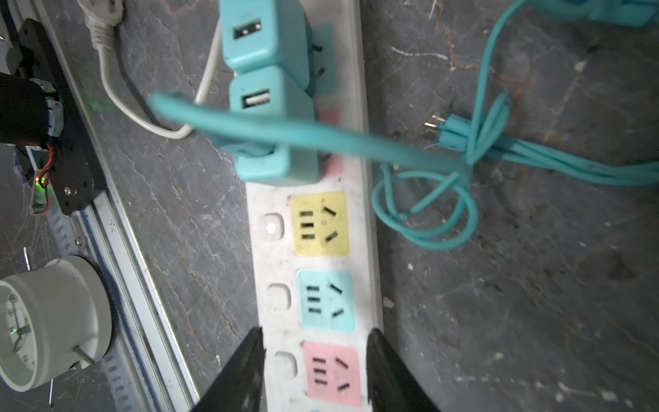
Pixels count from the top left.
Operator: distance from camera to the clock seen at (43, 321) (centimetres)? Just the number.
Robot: 20.4
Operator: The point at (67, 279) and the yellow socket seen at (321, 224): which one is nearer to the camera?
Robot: yellow socket seen at (321, 224)
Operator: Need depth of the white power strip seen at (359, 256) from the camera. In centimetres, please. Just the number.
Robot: 12.6
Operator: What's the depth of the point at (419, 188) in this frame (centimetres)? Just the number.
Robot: 14.1
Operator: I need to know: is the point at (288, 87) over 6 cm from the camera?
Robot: Yes.
